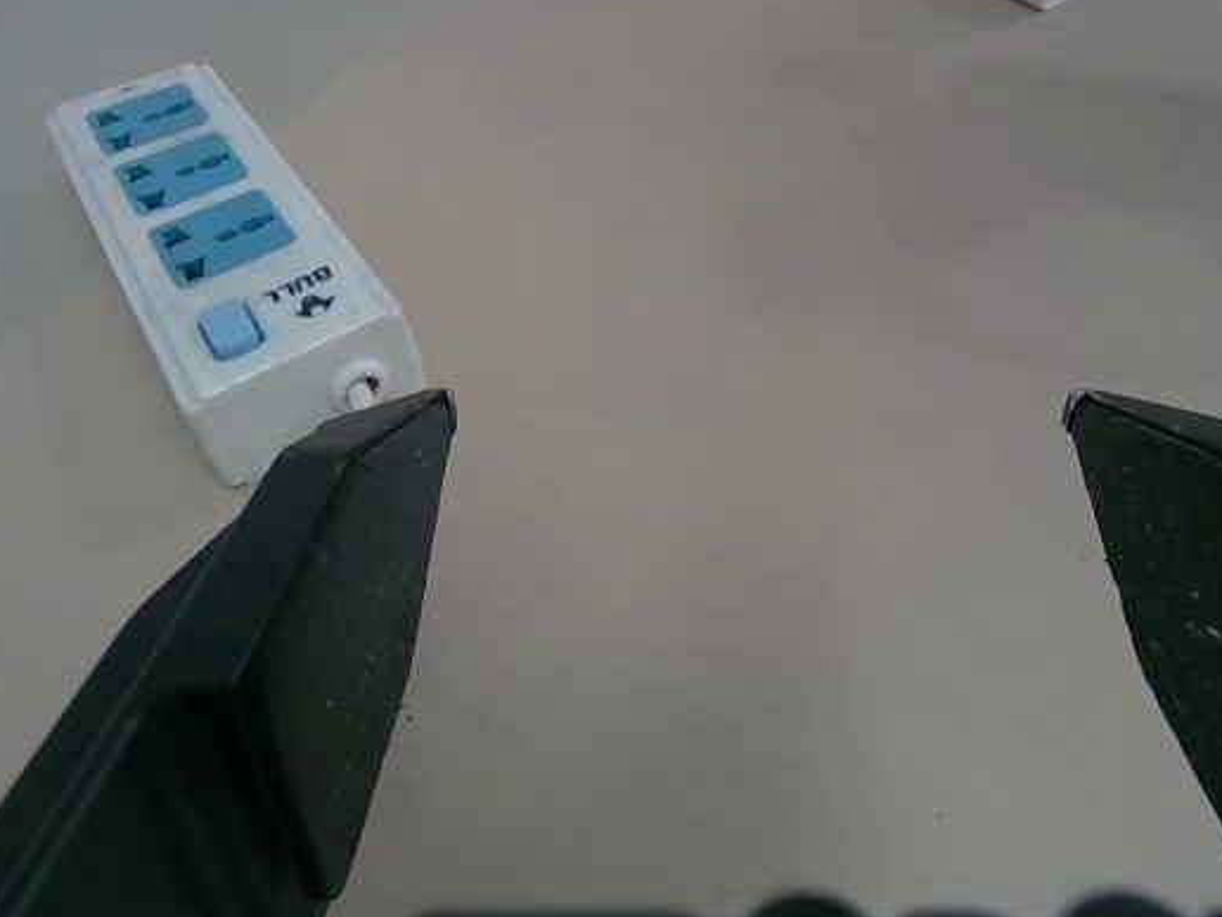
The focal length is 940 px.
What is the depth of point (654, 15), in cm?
40.4
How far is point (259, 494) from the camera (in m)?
0.071
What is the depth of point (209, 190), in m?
0.257
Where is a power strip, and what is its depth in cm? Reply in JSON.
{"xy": [275, 335], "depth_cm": 21.4}
